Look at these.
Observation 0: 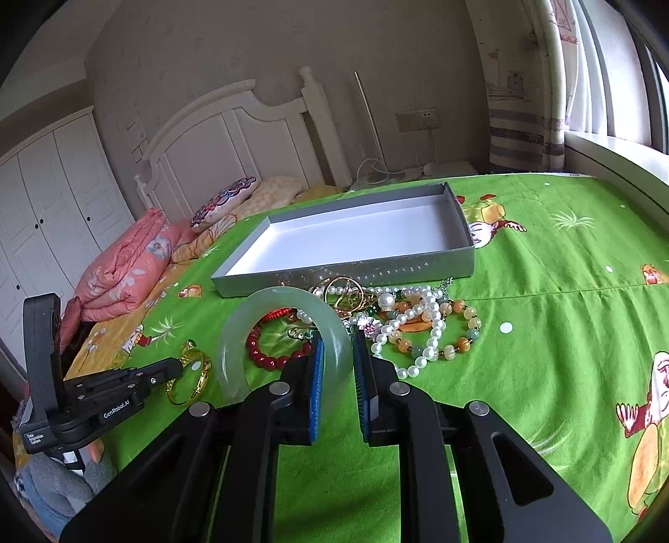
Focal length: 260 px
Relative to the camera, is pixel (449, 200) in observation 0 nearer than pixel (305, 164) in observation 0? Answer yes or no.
yes
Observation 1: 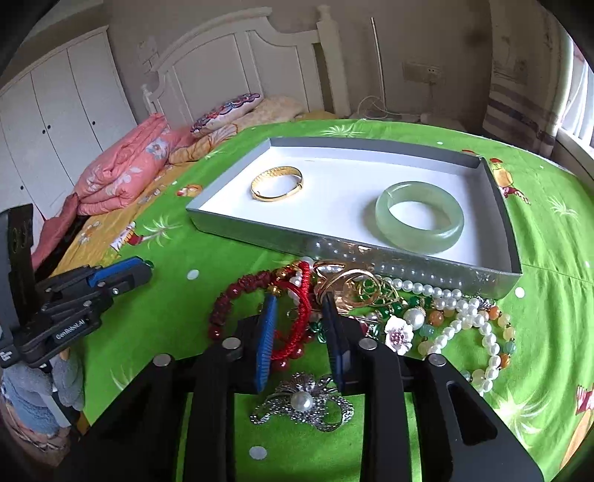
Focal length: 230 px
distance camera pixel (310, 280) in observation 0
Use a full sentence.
The distance between the lens and pixel (310, 280) in observation 0 is 25.2 cm.
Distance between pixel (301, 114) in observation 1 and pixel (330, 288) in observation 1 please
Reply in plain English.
Straight-line distance, pixel (301, 114) in observation 1 to pixel (330, 288) in observation 1: 104.0 cm.
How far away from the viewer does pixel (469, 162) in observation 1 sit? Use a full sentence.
The depth of pixel (469, 162) in observation 1 is 19.7 cm.
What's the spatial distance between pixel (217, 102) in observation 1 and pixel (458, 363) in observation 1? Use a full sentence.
In the real scene, pixel (217, 102) in observation 1 and pixel (458, 363) in observation 1 are separated by 151.0 cm, point to point.
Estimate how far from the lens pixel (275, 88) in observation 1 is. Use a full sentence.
Along the camera's viewing axis, pixel (275, 88) in observation 1 is 95.7 cm out.
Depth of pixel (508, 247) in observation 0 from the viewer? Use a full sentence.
Along the camera's viewing axis, pixel (508, 247) in observation 0 is 21.9 cm out.
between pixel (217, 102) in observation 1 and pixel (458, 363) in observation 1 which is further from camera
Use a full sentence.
For pixel (217, 102) in observation 1 versus pixel (458, 363) in observation 1, the deeper object is pixel (217, 102) in observation 1.
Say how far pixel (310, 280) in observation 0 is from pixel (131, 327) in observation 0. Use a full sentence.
As the crow flies, pixel (310, 280) in observation 0 to pixel (131, 327) in observation 0 is 90.1 cm.
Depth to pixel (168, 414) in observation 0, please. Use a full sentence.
Pixel (168, 414) in observation 0 has a depth from the camera of 17.8 cm.
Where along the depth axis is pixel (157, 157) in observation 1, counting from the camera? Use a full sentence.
Pixel (157, 157) in observation 1 is at a depth of 90.8 cm.
